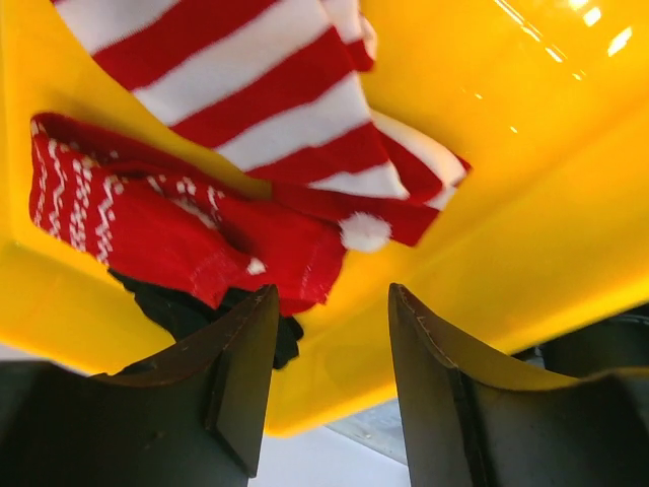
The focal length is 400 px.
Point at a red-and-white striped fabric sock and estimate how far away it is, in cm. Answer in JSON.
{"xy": [114, 197], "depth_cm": 16.4}
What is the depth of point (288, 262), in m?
0.196
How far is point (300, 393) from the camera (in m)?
0.290
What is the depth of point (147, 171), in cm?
17.9
